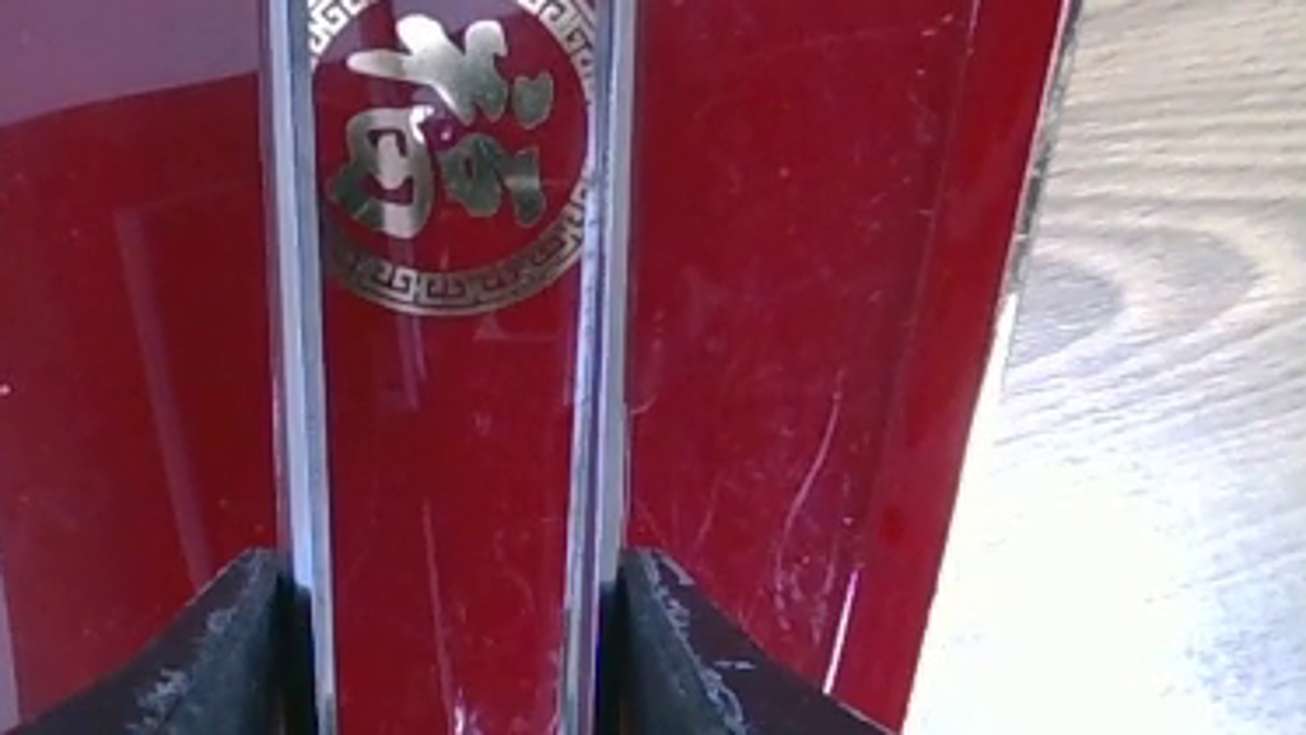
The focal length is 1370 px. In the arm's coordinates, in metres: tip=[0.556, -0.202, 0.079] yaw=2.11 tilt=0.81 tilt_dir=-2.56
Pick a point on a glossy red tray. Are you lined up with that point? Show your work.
Glossy red tray: pixel (842, 204)
Spot straight below the gripper: (475, 510)
Offset right in the picture ≈ 0.054 m
Offset up in the picture ≈ 0.046 m
Picture right, in the arm's axes = (cos(yaw), sin(yaw)) = (cos(2.11), sin(2.11)) = (-0.513, 0.858)
Picture up, in the arm's axes = (-sin(yaw), cos(yaw)) = (-0.858, -0.513)
Move = offset right · picture right + offset up · picture up = 0.054 · (-0.513, 0.858) + 0.046 · (-0.858, -0.513) = (-0.067, 0.023) m
Target = tip + move = (0.556, -0.202) + (-0.067, 0.023) = (0.489, -0.179) m
Distance to move = √((-0.067)² + 0.023²) = 0.071 m
Lined up (within 0.02 m)? 0.071 ≥ 0.02, so no
